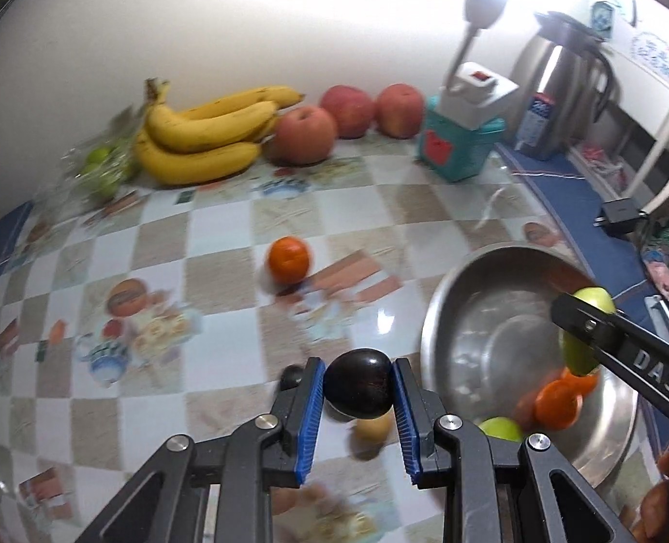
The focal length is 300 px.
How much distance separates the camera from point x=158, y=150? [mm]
294

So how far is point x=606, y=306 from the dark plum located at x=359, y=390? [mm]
143

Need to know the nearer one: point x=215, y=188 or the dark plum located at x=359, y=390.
dark plum located at x=359, y=390

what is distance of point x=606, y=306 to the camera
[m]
0.111

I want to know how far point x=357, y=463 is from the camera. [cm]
16.7

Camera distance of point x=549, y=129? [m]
0.353

